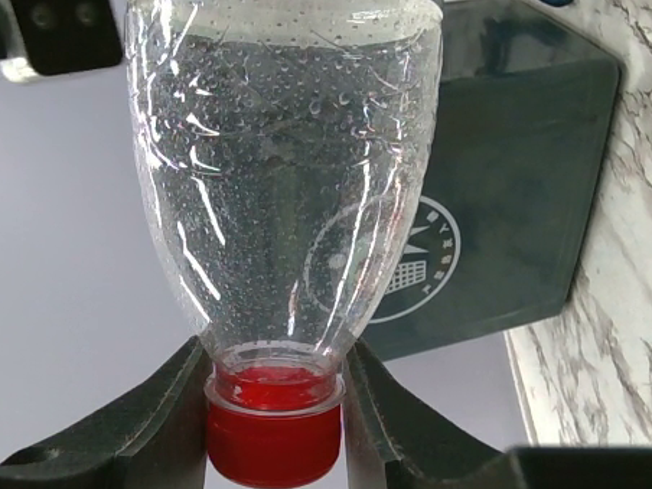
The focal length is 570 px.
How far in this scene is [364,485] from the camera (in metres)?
0.094

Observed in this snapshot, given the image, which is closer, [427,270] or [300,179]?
[300,179]

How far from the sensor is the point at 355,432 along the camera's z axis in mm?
106

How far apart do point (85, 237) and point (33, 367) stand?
0.611ft

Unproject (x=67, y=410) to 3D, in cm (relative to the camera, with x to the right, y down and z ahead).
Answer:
(-33.4, 21.3, 70.2)

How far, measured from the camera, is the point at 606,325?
50.5 centimetres

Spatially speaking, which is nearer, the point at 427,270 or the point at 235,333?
the point at 235,333

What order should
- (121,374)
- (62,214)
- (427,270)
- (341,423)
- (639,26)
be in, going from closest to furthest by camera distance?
(341,423), (639,26), (427,270), (121,374), (62,214)

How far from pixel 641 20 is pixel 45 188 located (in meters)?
0.730

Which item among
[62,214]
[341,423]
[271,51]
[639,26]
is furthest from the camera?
[62,214]

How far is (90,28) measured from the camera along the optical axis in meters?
0.220

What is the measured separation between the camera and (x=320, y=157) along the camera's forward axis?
95 millimetres

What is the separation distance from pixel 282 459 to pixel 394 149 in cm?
6.4

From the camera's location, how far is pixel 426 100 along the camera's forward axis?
0.106 m

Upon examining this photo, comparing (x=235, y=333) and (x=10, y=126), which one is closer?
(x=235, y=333)

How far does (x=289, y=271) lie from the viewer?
102mm

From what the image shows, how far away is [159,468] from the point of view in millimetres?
87

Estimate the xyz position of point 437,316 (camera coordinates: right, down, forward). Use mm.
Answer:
(102, 66, 516)

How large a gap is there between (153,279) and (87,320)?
0.340 feet

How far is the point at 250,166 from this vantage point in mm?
94

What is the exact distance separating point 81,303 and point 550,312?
0.580 meters

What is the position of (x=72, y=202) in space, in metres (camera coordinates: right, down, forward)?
(-0.356, -0.059, 0.785)
